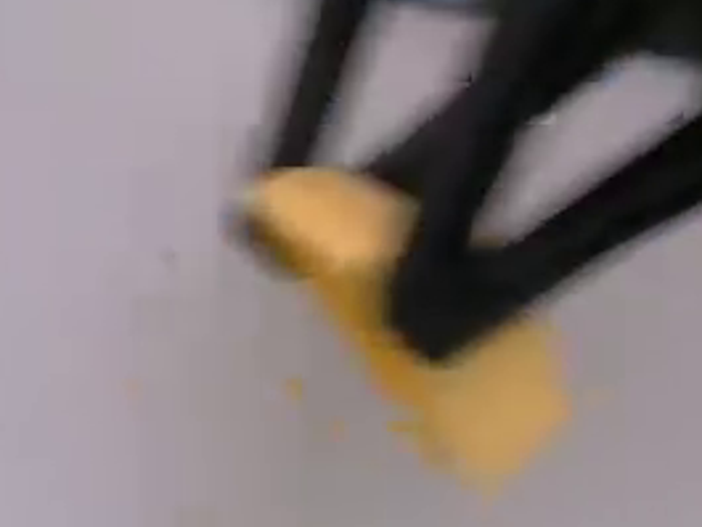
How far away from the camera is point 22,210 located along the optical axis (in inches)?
14.05

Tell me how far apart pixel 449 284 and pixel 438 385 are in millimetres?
17

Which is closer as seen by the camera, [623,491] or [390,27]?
[623,491]

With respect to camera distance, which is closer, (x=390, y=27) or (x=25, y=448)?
(x=25, y=448)

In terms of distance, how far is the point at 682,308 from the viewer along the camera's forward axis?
35.2 cm

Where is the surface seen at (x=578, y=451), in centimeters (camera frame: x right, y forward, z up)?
(7.0, 31.3, -5.7)

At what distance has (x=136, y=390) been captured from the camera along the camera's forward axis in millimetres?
316

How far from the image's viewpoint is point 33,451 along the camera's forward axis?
301 millimetres

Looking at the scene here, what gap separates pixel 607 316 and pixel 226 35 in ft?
0.633

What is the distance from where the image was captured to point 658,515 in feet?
0.988

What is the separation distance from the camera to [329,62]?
159 millimetres

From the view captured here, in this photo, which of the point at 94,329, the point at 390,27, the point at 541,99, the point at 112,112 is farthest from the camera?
the point at 390,27

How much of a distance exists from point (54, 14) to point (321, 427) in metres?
0.216

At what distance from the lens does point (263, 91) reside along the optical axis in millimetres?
404

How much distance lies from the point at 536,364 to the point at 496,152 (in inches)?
1.54

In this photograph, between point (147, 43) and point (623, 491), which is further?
point (147, 43)

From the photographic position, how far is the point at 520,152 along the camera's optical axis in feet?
0.416

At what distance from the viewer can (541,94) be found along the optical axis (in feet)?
0.407

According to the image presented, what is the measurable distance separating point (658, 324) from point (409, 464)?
10.4 centimetres

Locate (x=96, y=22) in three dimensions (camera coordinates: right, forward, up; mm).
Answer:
(-101, 422, 97)

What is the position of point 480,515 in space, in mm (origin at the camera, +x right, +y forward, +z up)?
(38, 297, -72)

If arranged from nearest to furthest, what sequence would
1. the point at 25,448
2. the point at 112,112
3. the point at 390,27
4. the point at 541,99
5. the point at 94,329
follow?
the point at 541,99 → the point at 25,448 → the point at 94,329 → the point at 112,112 → the point at 390,27
